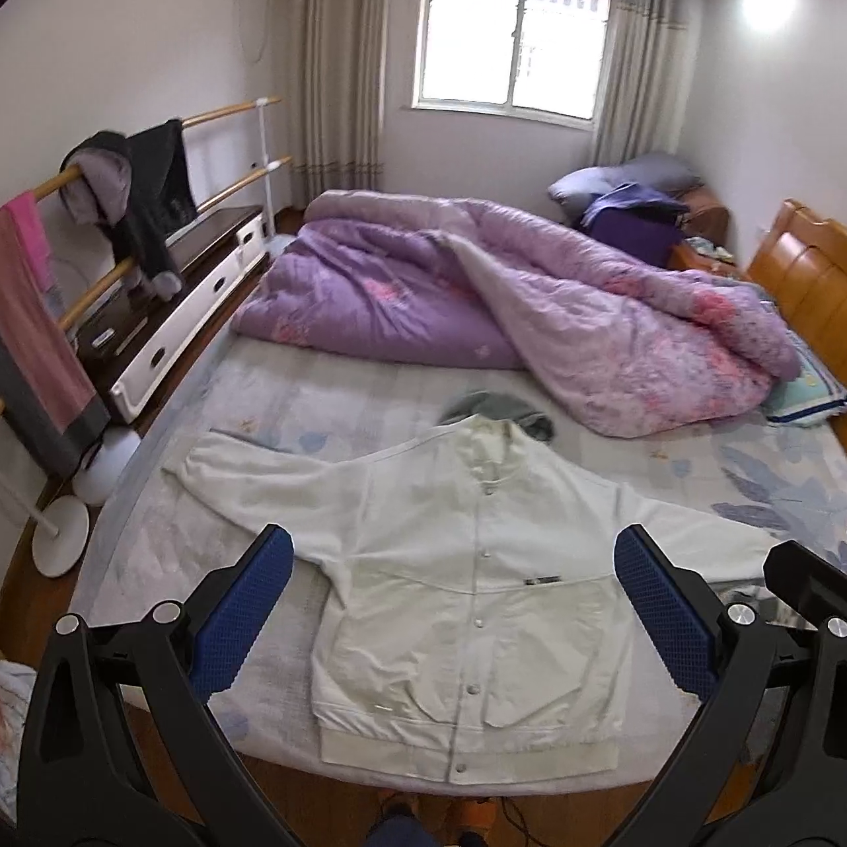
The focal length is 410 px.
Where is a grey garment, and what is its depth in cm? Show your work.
Position in the image: (499, 407)
Edge pixels: (450, 405), (552, 422)
Size in pixels = sqrt((552 - 450)^2 + (422 - 405)^2) = 103 px
Actual size: about 22.6 cm
Depth = focal length * actual size / size in pixels = 410 * 22.6 / 103 = 90.0 cm
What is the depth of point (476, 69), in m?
2.31
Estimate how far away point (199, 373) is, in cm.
88.5
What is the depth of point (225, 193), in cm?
169.4
